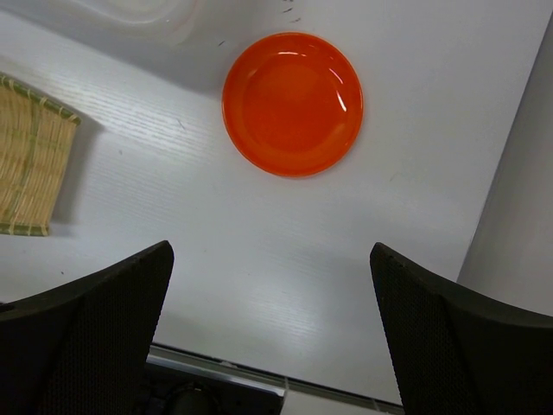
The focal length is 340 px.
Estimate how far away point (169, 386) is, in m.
0.38
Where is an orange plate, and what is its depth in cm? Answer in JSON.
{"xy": [292, 95], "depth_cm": 36.7}
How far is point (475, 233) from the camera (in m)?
0.41
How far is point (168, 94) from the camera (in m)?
0.36
